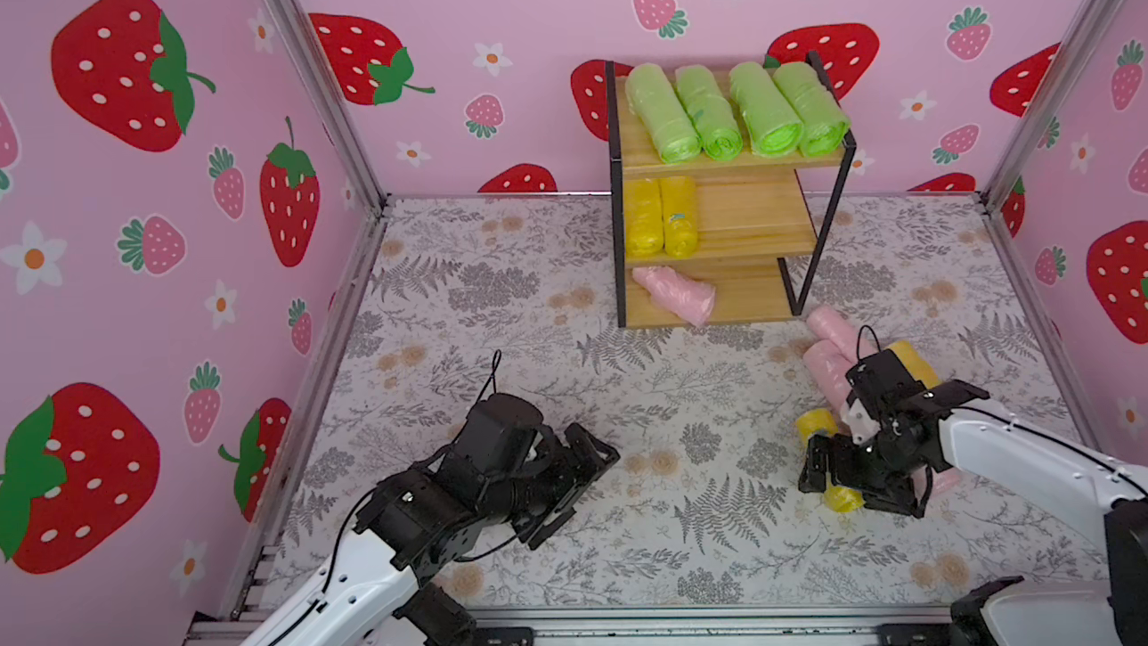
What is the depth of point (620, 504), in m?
0.871
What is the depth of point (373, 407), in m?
0.960
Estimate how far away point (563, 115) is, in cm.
112.9
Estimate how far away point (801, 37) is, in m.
1.040
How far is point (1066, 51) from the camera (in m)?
1.022
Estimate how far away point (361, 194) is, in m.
1.221
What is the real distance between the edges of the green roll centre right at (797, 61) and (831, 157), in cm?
15.0
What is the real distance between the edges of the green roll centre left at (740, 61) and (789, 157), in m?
0.154
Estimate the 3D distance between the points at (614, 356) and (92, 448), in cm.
62.1
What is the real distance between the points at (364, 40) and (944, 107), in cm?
96.4
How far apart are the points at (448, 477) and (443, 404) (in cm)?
39.7
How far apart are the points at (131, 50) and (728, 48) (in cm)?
76.8
